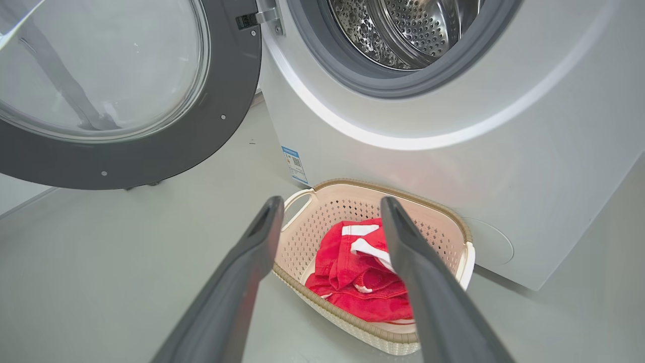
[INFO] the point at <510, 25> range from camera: 8.7 inches
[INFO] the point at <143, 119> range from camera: 13.5 inches
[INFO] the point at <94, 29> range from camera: 10.3 inches
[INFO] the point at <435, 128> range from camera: 13.1 inches
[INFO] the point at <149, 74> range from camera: 12.7 inches
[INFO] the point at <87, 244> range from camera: 27.7 inches
